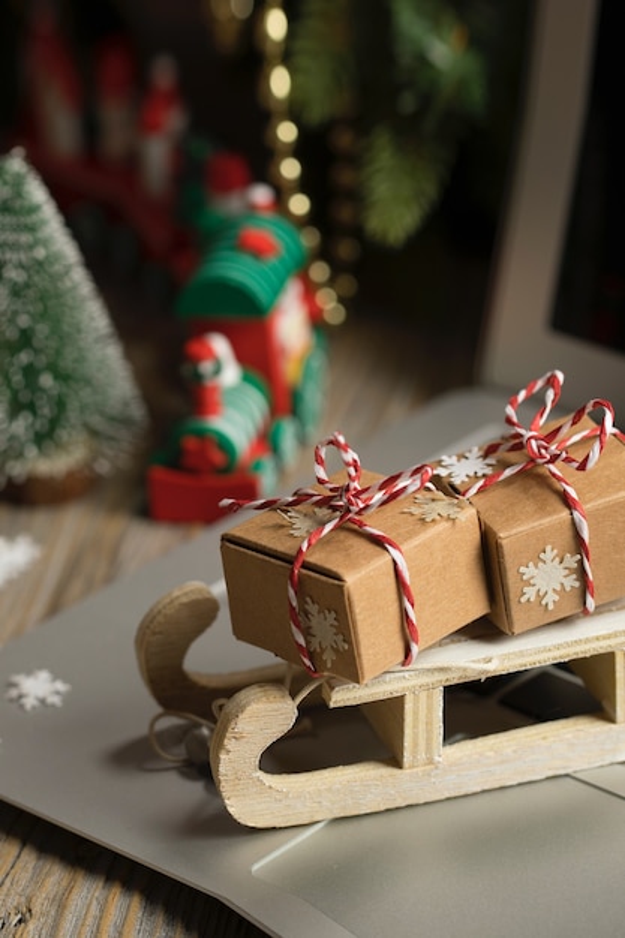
Prompt: The small kraft gift box seen at (354, 571) width?
Response: 4.7 cm

